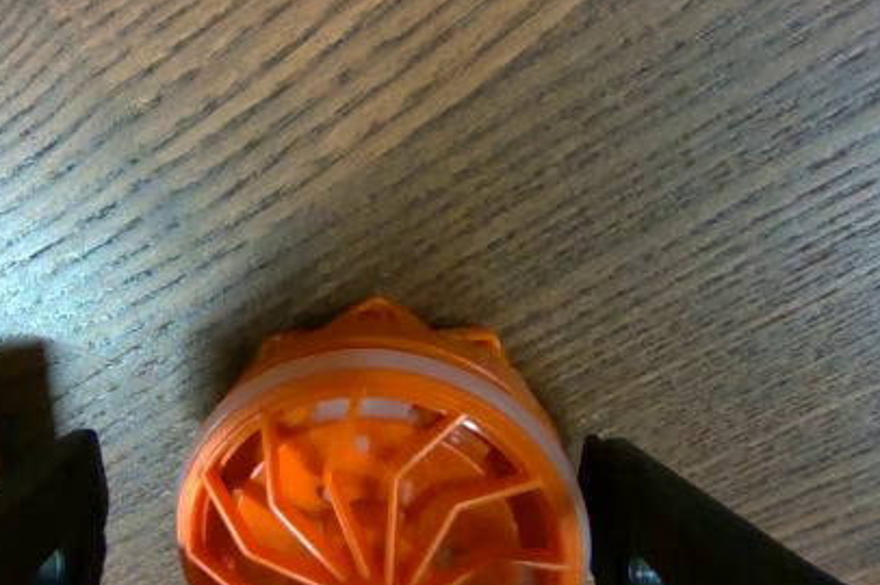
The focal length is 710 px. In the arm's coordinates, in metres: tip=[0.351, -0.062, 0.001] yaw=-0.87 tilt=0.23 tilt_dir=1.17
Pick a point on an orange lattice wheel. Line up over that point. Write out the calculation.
Orange lattice wheel: pixel (382, 488)
Going straight down, the gripper lands at: (358, 466)
Error right in the picture ≈ 0.005 m
Error up in the picture ≈ 0.004 m
Picture right, in the arm's axes = (cos(yaw), sin(yaw)) = (cos(-0.87), sin(-0.87)) = (0.645, -0.764)
Picture up, in the arm's axes = (-sin(yaw), cos(yaw)) = (0.764, 0.645)
Move = error right × picture right + error up × picture up = 0.005 × (0.645, -0.764) + 0.004 × (0.764, 0.645) = (0.006, -0.001) m
New position = tip + move = (0.351, -0.062) + (0.006, -0.001) = (0.357, -0.063) m
Distance to move = √(0.006² + (-0.001)²) = 0.006 m
Lined up before moving (within 0.02 m)? 0.006 < 0.02, so yes
